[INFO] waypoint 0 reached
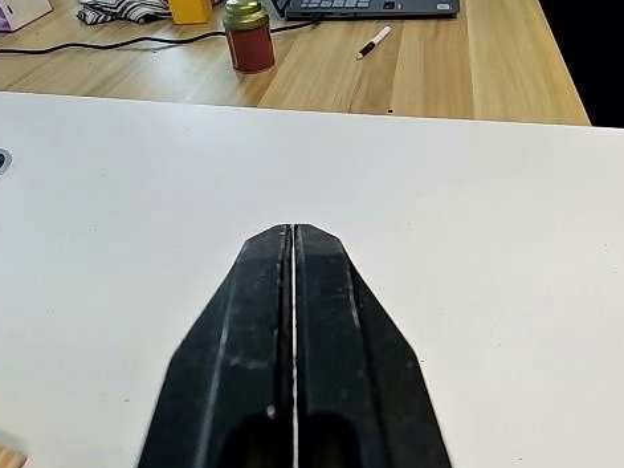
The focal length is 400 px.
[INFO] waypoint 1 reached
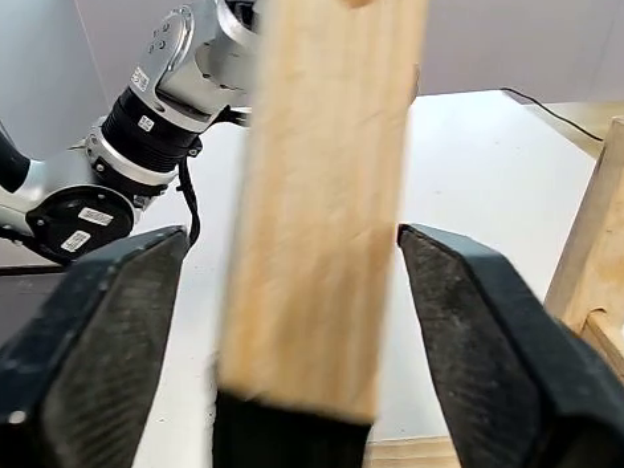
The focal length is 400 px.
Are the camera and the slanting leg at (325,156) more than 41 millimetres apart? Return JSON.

{"value": true}

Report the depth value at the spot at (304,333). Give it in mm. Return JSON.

{"value_mm": 88}

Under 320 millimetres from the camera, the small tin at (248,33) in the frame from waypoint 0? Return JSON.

{"value": false}

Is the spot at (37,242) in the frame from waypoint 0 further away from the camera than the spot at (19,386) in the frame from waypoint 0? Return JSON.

{"value": true}

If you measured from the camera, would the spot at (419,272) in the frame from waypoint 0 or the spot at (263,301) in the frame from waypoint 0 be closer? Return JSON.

{"value": "spot at (263,301) in the frame from waypoint 0"}

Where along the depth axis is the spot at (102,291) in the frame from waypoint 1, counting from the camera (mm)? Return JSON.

{"value_mm": 62}

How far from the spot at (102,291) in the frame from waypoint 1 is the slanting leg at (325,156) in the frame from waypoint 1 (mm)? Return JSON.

{"value_mm": 56}

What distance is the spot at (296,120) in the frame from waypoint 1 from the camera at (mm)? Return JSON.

{"value_mm": 91}

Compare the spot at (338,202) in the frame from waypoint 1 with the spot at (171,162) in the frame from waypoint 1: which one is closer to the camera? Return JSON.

{"value": "spot at (338,202) in the frame from waypoint 1"}

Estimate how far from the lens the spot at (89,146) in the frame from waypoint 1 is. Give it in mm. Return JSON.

{"value_mm": 286}

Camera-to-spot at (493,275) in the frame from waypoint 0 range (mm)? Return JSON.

{"value_mm": 258}

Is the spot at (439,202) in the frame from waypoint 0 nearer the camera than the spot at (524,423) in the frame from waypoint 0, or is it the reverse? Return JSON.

{"value": "spot at (524,423) in the frame from waypoint 0"}

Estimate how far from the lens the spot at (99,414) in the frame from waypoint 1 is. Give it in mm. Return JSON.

{"value_mm": 60}

